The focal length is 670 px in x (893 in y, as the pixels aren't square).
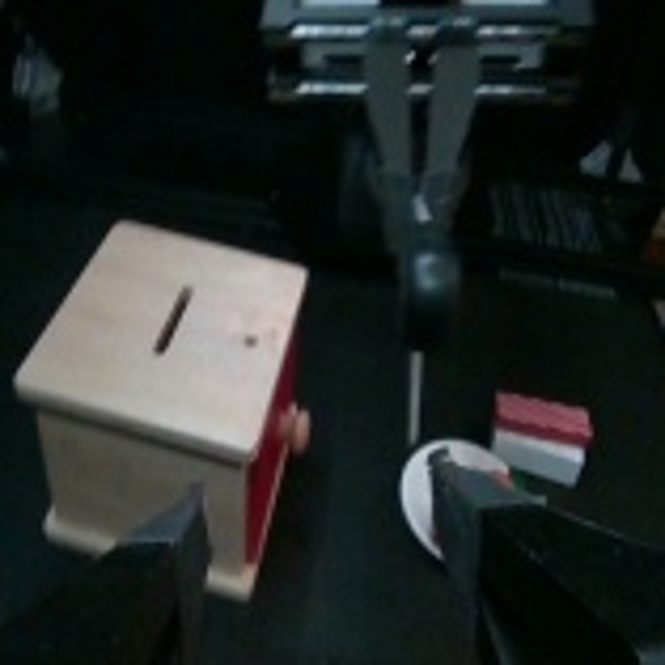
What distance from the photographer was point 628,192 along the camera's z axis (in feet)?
2.862

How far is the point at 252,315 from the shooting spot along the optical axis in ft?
1.423

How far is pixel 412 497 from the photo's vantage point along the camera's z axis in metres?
0.506

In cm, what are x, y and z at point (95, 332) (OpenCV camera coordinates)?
(-14.6, 0.0, 40.5)

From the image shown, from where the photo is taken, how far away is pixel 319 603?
0.443 meters

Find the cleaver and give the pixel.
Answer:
(417, 256)

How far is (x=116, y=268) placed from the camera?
1.457 feet

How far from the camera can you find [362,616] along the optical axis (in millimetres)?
442

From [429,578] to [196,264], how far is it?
0.233 metres

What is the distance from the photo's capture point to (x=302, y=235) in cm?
72.2

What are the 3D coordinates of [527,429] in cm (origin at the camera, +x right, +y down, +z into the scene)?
(15.9, 6.0, 54.4)

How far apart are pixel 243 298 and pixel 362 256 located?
0.947ft

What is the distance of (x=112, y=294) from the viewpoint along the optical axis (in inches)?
16.84

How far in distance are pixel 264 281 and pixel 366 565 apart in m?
0.167
